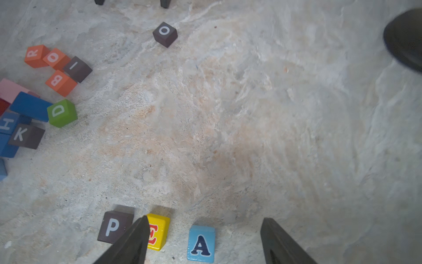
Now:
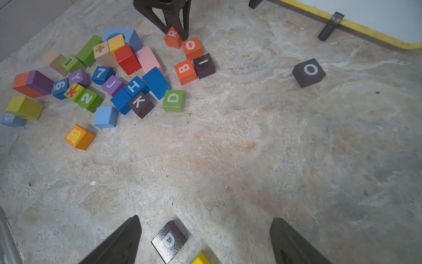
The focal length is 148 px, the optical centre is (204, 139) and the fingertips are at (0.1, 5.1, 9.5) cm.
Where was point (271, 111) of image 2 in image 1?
[153, 75]
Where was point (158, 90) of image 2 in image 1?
[41, 114]
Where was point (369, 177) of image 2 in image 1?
[234, 81]
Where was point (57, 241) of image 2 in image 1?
out of view
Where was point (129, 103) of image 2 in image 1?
[10, 141]
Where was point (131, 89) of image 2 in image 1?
[5, 128]
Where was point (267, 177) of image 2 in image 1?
[172, 123]
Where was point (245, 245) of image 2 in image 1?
[180, 181]
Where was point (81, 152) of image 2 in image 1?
out of view
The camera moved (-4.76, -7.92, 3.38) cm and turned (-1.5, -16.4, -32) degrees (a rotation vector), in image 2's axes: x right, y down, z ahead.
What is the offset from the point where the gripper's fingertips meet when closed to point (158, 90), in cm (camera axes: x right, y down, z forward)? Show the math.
Match in image 1: (41, 114)
Lens distortion: small, but non-square pixels can throw off triangulation
Estimated depth ≈ 25.1 cm
Right of the camera ≈ -7.9 cm
Down from the camera ≈ -7.8 cm
Offset = (right, down, depth) − fingertips = (-7.9, -7.8, 25.1) − (0.1, 5.1, 9.5) = (-8.0, -12.9, 15.6) cm
Is that point where the fingertips would close? no
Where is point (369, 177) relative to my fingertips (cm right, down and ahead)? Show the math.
Match in image 1: (234, 81)
Lens distortion: small, but non-square pixels can throw off triangulation
Estimated depth ≈ 17.7 cm
Right of the camera ≈ 19.8 cm
Down from the camera ≈ 4.2 cm
Offset = (right, down, depth) − fingertips = (19.8, 4.2, 17.7) − (0.1, 5.1, 9.5) = (19.7, -0.9, 8.2) cm
Is that point where the fingertips would close? no
